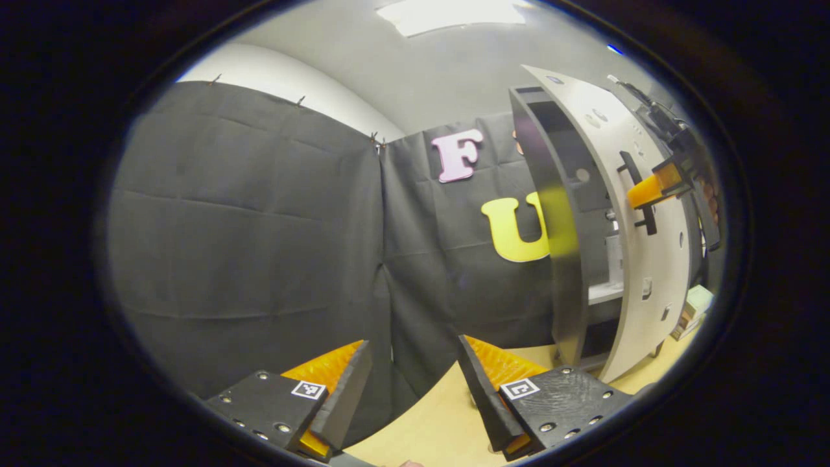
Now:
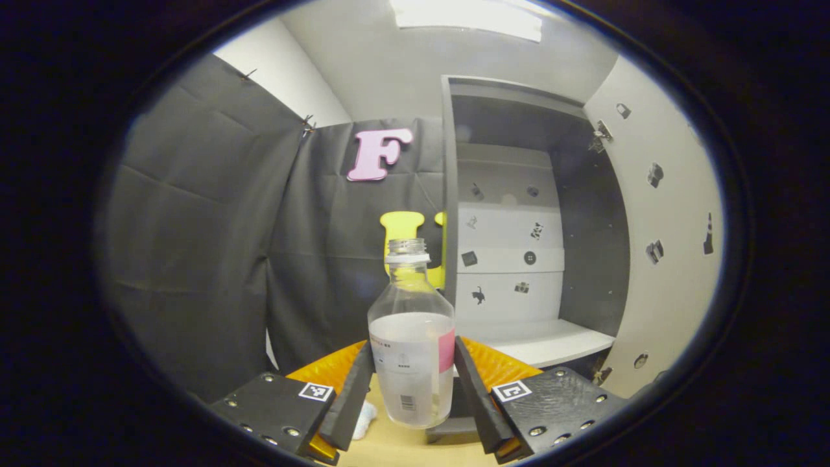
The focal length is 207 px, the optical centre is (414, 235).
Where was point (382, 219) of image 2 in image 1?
[483, 209]
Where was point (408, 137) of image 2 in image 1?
[479, 136]
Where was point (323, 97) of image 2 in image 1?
[372, 116]
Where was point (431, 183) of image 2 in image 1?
[513, 172]
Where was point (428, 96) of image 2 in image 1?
[464, 93]
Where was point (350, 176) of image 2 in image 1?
[442, 179]
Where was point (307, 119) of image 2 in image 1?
[374, 136]
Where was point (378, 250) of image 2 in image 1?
[486, 235]
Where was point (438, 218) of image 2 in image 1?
[529, 199]
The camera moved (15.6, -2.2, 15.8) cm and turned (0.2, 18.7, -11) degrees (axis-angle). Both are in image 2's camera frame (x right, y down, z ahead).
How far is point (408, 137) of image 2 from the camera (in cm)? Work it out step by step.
Same point in image 1: (479, 136)
Lens distortion: too large to triangulate
Estimated depth ~ 90.4 cm
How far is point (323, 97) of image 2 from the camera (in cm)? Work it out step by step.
Same point in image 1: (372, 116)
Lens distortion: too large to triangulate
Estimated depth ~ 163.8 cm
